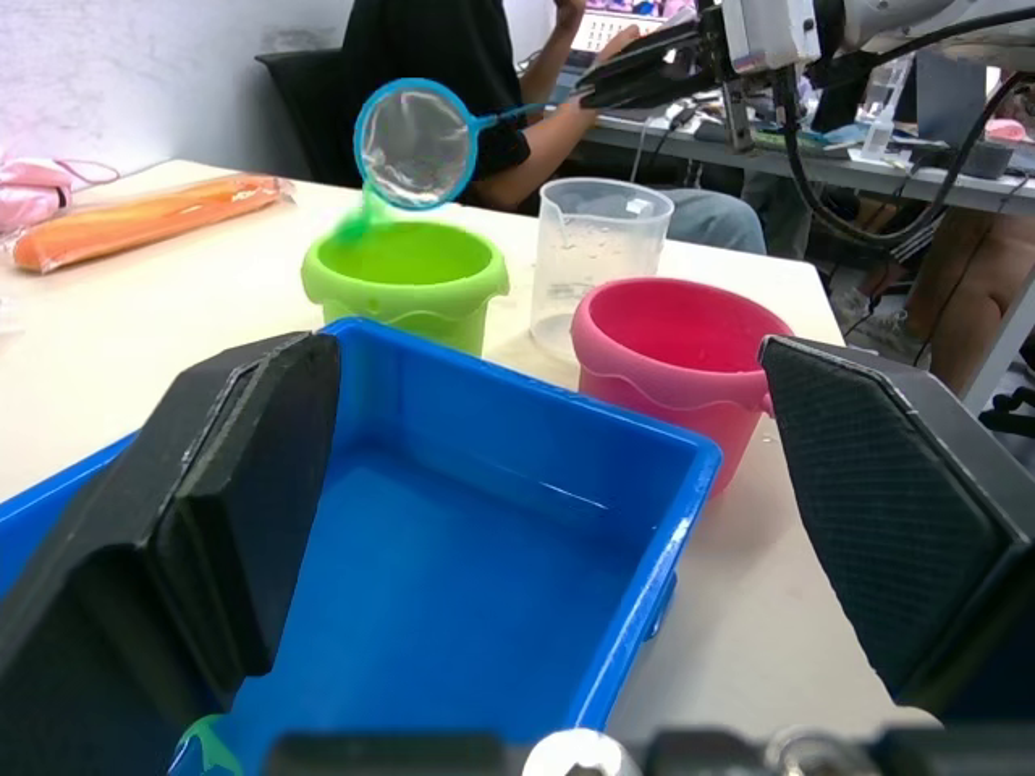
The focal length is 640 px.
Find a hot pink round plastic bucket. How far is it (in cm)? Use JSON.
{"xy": [699, 346], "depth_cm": 38.7}
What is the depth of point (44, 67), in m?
0.650
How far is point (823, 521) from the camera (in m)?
0.082
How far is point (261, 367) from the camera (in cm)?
7.2
